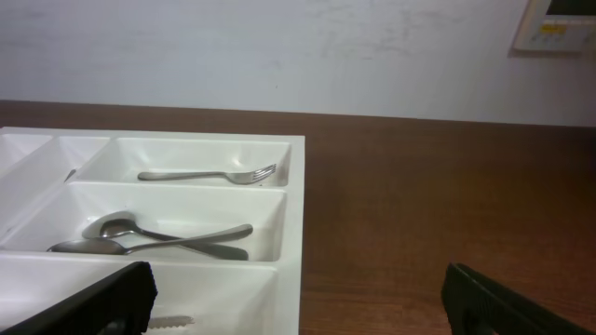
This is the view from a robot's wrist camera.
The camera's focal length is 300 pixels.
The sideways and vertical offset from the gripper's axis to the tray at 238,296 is 1.9 inches left and 5.2 inches down.
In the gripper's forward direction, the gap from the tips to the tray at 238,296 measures 4.4 inches.
